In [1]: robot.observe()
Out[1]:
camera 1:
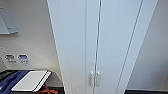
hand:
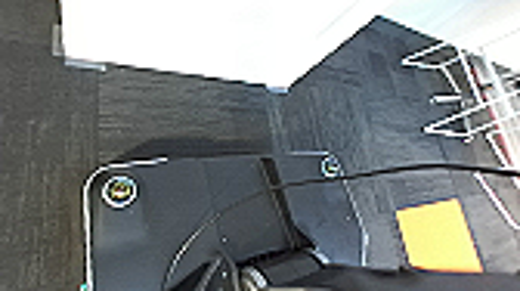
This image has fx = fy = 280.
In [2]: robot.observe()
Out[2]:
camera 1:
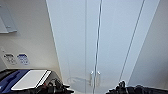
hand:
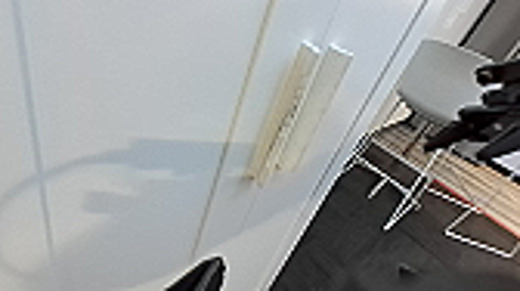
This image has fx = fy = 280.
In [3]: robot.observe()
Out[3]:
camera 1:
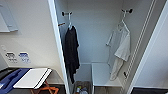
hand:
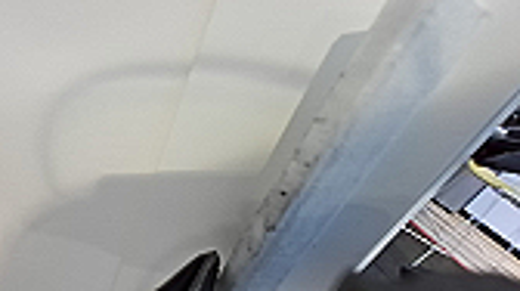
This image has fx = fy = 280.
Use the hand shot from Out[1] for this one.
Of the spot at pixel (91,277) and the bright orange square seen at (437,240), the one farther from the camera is the bright orange square seen at (437,240).
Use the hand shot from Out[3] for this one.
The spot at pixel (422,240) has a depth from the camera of 2.37 m.
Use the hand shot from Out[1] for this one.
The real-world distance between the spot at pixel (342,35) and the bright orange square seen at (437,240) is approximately 1.21 m.
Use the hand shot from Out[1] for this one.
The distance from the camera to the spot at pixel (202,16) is 0.75 m.
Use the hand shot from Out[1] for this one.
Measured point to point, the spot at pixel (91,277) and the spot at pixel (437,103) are 2.28 m apart.
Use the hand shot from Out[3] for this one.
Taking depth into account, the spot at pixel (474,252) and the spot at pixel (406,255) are 0.87 m apart.
